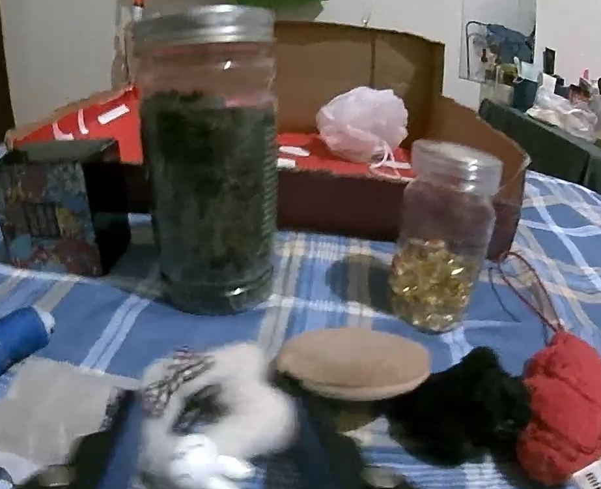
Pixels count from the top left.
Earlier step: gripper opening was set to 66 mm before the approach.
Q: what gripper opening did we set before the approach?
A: 66 mm
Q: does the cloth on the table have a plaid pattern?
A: Yes, it's a blue plaid cloth.
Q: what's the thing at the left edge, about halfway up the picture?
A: It's a dark box with a patterned front.
Q: From the camera, how far is the fluffy white plush at <215, 415> (millimetres)?
A: Approx. 107 mm
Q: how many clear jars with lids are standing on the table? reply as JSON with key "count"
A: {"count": 2}
